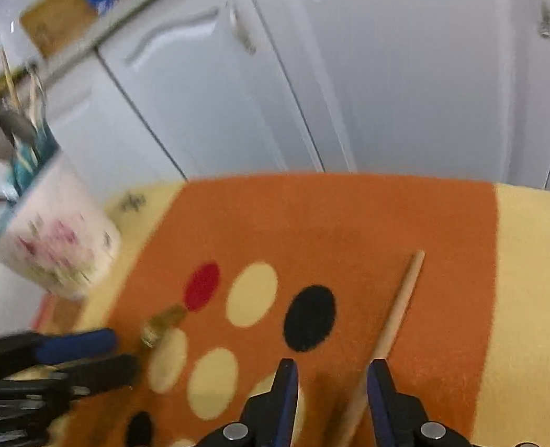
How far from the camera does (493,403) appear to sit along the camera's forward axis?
9.2 centimetres

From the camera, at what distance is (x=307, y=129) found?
0.611m

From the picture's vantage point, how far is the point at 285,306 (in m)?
0.168

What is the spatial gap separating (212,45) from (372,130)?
1.096ft

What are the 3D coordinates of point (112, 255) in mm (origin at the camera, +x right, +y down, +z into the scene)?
(-157, 23, 281)

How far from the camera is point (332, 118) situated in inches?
22.08

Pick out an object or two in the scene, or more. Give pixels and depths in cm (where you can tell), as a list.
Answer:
- floral white utensil holder (57, 242): 22.7 cm
- wooden chopstick (366, 388)

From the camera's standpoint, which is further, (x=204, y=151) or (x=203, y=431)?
(x=204, y=151)

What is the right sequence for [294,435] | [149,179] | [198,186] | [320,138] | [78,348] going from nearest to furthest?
[294,435], [78,348], [198,186], [320,138], [149,179]

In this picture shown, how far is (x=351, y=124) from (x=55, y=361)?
54.6cm

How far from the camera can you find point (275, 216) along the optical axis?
21.9 cm

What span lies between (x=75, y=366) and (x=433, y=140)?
0.556m

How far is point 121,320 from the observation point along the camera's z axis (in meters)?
0.222

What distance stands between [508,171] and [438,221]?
42.5cm

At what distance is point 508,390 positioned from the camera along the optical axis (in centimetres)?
9.2

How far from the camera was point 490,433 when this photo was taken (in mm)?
85

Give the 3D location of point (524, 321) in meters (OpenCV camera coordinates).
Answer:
(0.111, 0.039, 0.108)

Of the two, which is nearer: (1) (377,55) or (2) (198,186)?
(2) (198,186)
